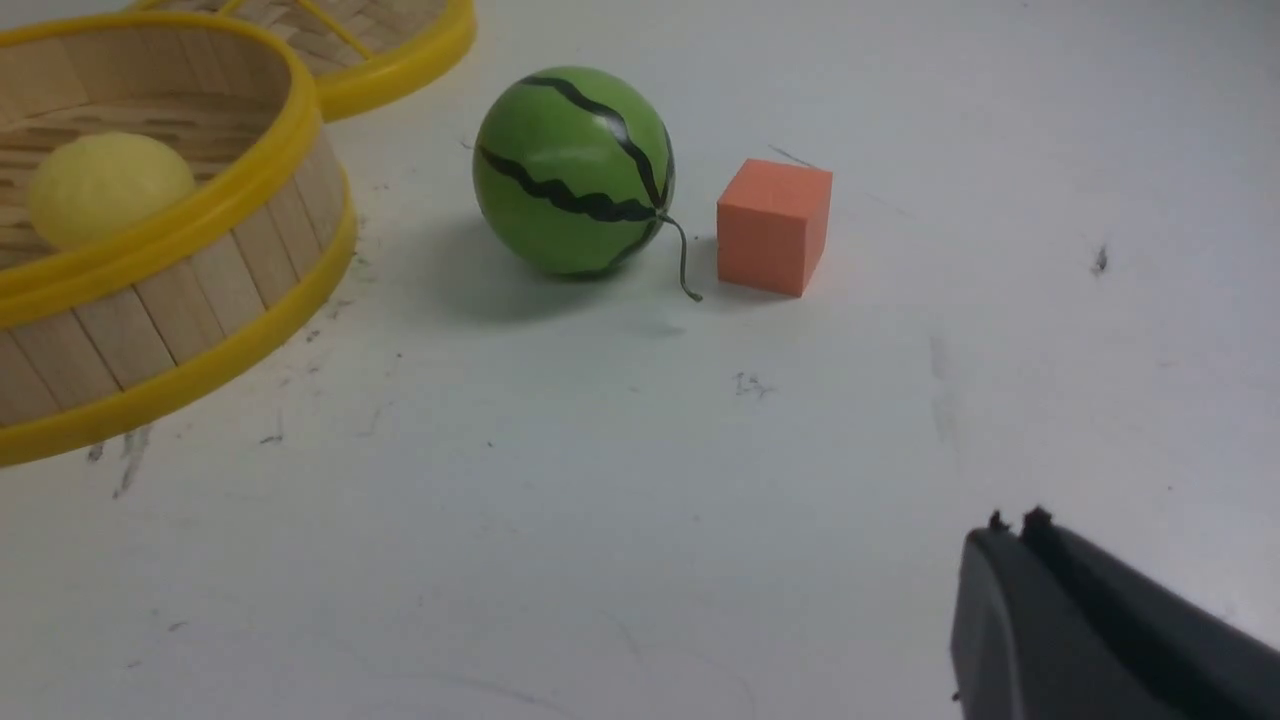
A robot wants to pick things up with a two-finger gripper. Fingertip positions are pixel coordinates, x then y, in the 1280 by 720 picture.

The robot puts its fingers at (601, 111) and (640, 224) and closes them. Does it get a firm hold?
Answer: Yes

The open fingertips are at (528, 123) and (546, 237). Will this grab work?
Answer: Yes

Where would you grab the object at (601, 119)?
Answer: [[456, 181], [687, 147]]

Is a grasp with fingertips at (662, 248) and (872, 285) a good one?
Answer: No

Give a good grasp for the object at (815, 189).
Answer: [[695, 292], [842, 202]]

